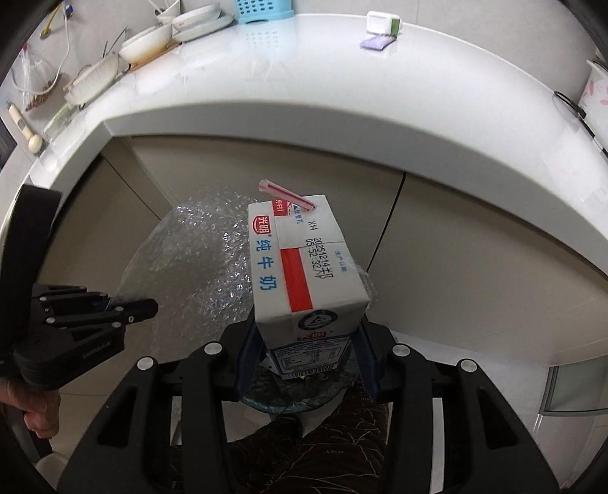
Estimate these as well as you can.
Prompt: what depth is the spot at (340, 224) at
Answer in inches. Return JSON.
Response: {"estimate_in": 11.0}

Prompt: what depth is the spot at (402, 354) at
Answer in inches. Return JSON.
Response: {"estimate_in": 2.8}

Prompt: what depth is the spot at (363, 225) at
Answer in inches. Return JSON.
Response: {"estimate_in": 10.3}

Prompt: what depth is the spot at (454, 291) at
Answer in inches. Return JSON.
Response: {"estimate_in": 12.0}

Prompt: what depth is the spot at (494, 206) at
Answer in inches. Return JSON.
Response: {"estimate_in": 5.7}

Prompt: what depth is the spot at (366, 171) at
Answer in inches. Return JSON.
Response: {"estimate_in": 7.4}

